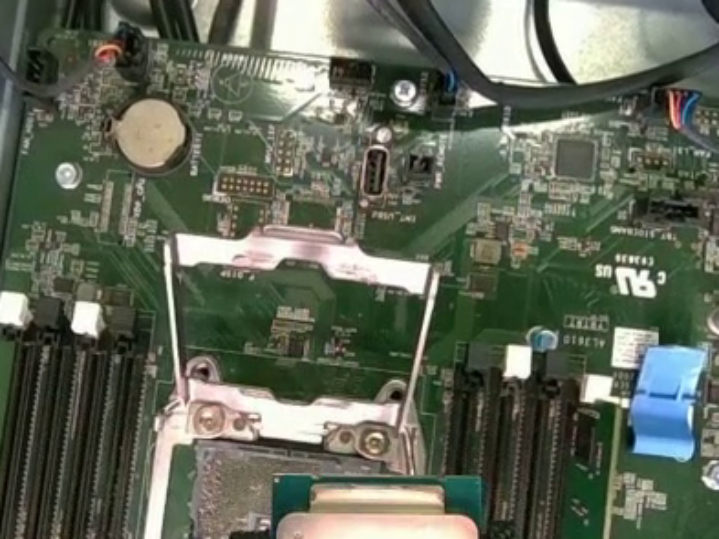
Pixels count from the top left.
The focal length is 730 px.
<question>Say the depth of the green motherboard near x=575, y=276. No need to be exact. Answer in a sentence.</question>
<answer>The depth of the green motherboard near x=575, y=276 is 0.21 m.</answer>
<question>How long is the blue clip near x=670, y=399 please? No need to be exact. Answer in a sentence.</question>
<answer>The estimated length of the blue clip near x=670, y=399 is 0.03 m.</answer>
<question>Camera-to-blue clip near x=670, y=399 range? No need to be exact. Answer in a sentence.</question>
<answer>From where the picture was taken, the blue clip near x=670, y=399 is about 0.20 m away.</answer>
<question>camera to the cpu cover near x=302, y=254 distance pls
No need to be exact. Answer in a sentence.</question>
<answer>The camera depth at the cpu cover near x=302, y=254 is 0.21 m.</answer>
